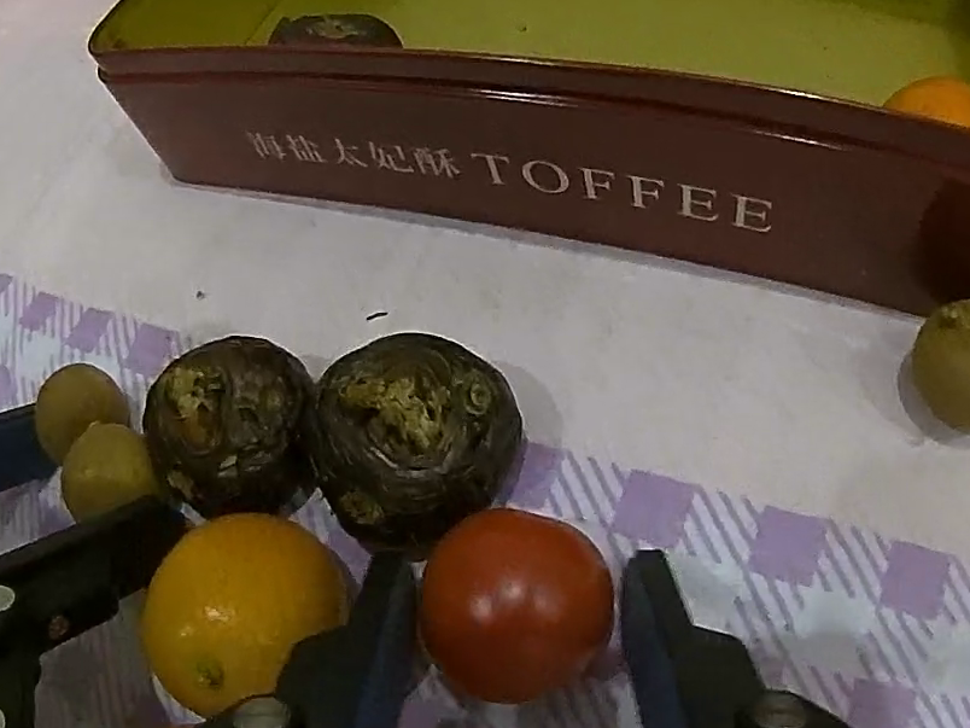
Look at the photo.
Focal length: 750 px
Zoomed in at the bottom of this image and scrolling up, which of the orange fruit at x=956, y=104 or the red tomato at x=518, y=605 comes into view first?
The red tomato
Explaining to a person looking back at the camera: is the orange fruit at x=956, y=104 on their left or right relative to the red tomato at x=518, y=605?
Left
Putting the orange fruit at x=956, y=104 into the spot the red tomato at x=518, y=605 currently occupies means moving it which way in the image, right or left?
Left
Measuring in pixels up from the bottom edge of the photo, is the red tomato at x=518, y=605 at a lesser height than the orange fruit at x=956, y=104?
Yes
